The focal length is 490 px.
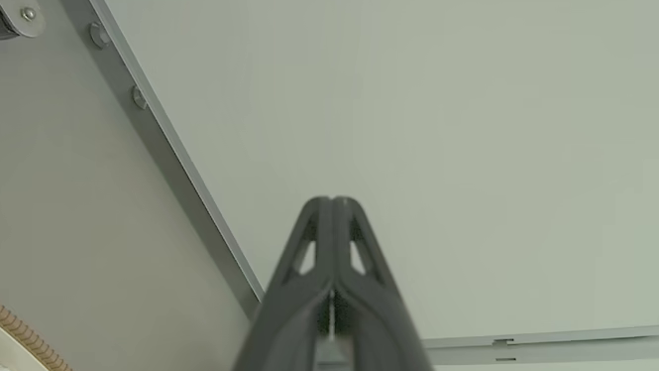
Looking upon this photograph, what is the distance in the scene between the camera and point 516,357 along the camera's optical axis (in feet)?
2.78

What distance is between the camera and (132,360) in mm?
646

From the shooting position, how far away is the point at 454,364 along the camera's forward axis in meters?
0.88

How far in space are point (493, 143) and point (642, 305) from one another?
1.228 feet

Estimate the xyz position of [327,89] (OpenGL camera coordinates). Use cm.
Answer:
(-0.1, 12.2, -61.4)

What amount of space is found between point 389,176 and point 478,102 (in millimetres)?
155

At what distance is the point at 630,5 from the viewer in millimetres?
496

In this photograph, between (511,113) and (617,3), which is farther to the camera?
(511,113)

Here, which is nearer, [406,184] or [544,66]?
[544,66]

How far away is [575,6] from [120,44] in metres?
0.55

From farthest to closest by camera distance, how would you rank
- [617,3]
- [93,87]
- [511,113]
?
[93,87], [511,113], [617,3]

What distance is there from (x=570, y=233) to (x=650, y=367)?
0.34 meters

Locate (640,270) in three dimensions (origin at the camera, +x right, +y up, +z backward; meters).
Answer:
(0.448, -0.122, -0.695)

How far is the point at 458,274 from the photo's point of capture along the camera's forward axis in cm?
75.8

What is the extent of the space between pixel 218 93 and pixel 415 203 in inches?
12.38

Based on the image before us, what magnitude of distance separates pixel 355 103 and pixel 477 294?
1.244 feet

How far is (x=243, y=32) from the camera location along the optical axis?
23.17 inches

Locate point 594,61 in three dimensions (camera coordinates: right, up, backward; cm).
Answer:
(29.3, 13.8, -53.6)

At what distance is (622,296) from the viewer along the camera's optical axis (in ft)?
2.40

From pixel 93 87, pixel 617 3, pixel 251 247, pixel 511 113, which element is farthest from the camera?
pixel 251 247

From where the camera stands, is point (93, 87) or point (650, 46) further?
point (93, 87)

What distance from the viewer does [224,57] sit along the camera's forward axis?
0.61 meters

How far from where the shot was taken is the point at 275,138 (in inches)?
26.38
